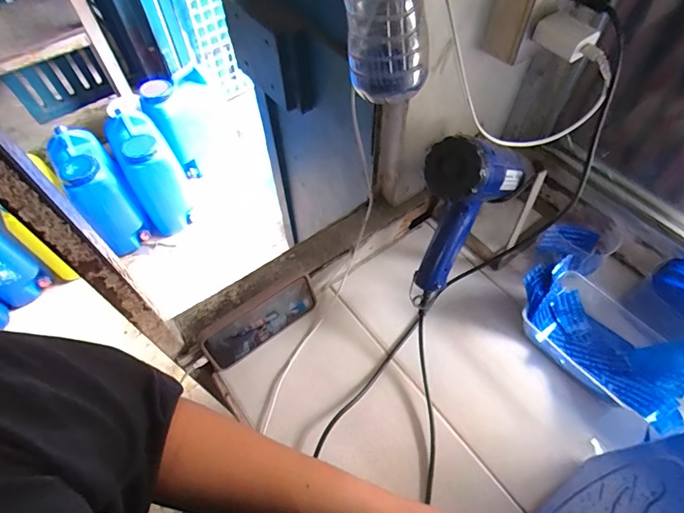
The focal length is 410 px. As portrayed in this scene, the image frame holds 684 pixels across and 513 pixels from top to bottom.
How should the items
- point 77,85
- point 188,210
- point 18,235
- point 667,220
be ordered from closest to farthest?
point 667,220
point 18,235
point 188,210
point 77,85

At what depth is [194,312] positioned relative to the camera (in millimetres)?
558

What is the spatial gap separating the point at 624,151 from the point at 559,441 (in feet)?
1.566

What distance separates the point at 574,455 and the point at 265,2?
29.13 inches

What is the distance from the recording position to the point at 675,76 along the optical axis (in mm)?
592

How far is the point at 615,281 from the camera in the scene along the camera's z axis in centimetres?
64.1

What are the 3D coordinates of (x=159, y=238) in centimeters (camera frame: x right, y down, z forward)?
(-75.1, -7.4, 170.4)

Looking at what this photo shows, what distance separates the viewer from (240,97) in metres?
2.010

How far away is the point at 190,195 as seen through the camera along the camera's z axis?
1616mm

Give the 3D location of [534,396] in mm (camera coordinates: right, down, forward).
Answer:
(254, 185, 546)

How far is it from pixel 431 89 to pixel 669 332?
1.428ft

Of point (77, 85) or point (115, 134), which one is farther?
point (77, 85)

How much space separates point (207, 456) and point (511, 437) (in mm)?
379

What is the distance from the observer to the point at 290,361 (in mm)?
566

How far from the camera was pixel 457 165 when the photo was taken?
1.502ft

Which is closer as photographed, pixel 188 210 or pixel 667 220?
pixel 667 220

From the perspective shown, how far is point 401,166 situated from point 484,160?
170 mm

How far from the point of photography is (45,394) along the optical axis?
0.702ft

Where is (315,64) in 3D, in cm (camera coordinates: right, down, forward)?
(-3.8, -27.5, 59.2)

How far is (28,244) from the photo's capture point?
1.388 meters

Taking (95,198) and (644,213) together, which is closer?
(644,213)

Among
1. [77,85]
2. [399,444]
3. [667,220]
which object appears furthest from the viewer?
[77,85]

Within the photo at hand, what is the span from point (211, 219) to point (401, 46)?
1.785 meters
